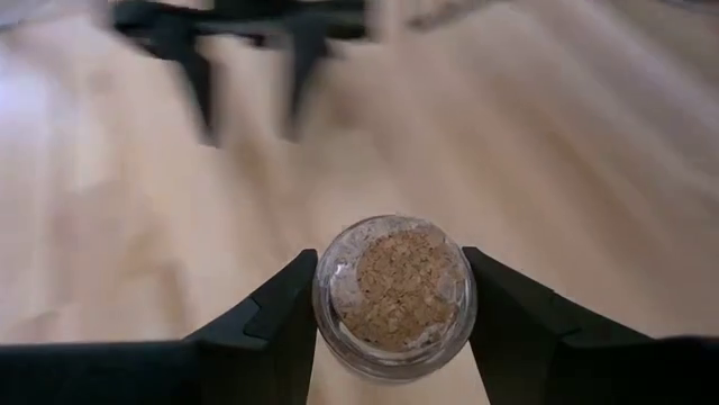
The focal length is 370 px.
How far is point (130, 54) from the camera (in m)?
0.424
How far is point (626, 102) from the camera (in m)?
0.285
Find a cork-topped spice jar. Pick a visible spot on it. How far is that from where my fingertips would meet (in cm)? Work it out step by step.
Where the fingertips would meet: pixel (391, 266), depth ~ 10.9 cm
Cork-topped spice jar: pixel (393, 288), depth ~ 7.9 cm
Forward = object depth - fingertip depth = 7.9 - 10.9 = -3.0 cm
Right of the fingertips ~ -0.2 cm
Down from the fingertips ~ 0.0 cm
Total distance = sqrt(forward**2 + right**2 + down**2) = sqrt((-3.0)**2 + (-0.2)**2 + 0.0**2) = 3.0 cm
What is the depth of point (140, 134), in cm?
36.1
